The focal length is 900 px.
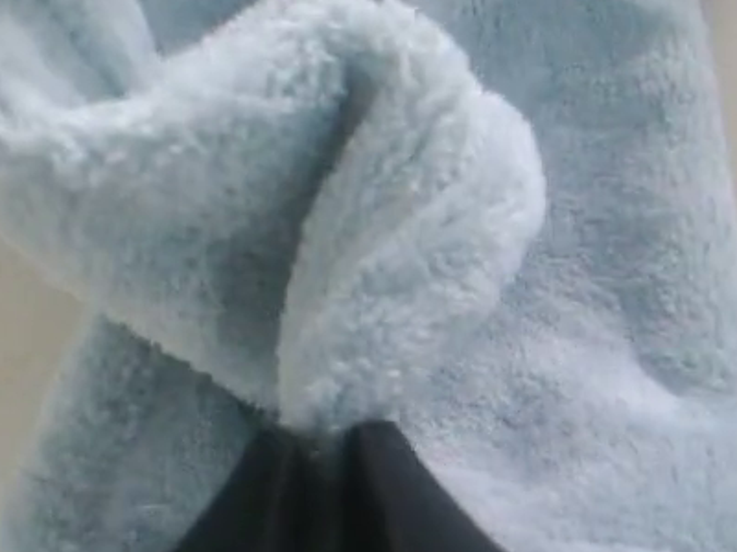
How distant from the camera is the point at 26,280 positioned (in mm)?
192

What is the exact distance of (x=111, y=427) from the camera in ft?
0.55

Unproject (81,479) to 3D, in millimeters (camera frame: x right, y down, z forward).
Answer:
(-53, 38, 166)

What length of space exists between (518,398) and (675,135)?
0.198ft

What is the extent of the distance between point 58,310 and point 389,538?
126 mm

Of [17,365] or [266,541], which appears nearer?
[266,541]

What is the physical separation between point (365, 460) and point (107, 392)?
81mm

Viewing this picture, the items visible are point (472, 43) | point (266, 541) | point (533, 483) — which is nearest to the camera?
point (266, 541)

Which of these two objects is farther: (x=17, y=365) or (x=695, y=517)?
(x=17, y=365)

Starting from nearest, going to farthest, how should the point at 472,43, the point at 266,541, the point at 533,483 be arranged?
1. the point at 266,541
2. the point at 533,483
3. the point at 472,43

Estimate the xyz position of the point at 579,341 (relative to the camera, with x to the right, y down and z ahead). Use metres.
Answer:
(0.039, 0.012, 0.169)

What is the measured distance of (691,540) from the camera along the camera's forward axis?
158 millimetres

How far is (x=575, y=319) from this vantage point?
0.562 ft

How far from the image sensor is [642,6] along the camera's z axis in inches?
7.26

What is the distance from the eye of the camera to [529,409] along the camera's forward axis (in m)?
0.16

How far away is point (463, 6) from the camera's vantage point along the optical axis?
18.1 centimetres

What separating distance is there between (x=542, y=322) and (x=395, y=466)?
7.6 centimetres

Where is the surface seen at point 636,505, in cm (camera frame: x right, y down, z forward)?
(4.6, 3.9, 15.7)

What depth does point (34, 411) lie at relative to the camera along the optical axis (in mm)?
183

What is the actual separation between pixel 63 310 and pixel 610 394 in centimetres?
11.2

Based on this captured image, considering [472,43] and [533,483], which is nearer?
[533,483]

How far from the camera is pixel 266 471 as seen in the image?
9.9 cm

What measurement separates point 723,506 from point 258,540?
10.6 cm
